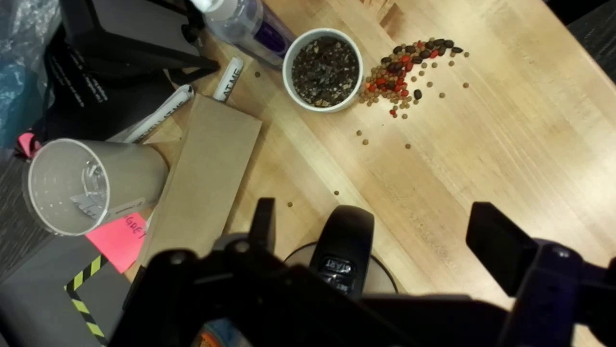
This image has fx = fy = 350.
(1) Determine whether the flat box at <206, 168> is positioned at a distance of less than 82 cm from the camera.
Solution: Yes.
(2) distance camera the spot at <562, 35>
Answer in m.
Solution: Maybe 0.350 m.
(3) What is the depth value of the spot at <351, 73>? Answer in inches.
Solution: Estimated at 14.2 in.
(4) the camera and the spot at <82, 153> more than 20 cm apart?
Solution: Yes.
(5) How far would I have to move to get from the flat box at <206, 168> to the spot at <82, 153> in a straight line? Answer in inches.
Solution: 5.1 in
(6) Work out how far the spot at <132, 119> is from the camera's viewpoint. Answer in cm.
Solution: I'd say 44.1 cm.
